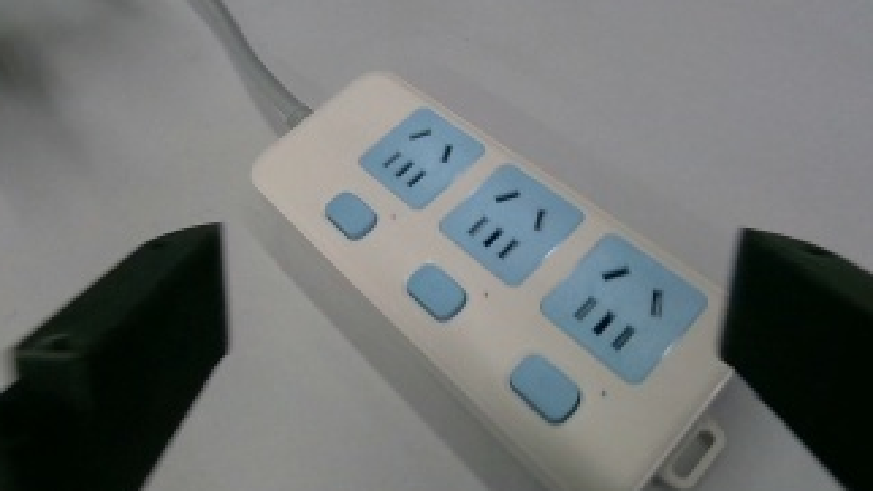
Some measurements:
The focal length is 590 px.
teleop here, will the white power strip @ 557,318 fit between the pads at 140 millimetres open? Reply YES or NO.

YES

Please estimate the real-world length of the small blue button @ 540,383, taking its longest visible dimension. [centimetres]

Measured along its longest side, the small blue button @ 540,383 is about 1.8 centimetres.

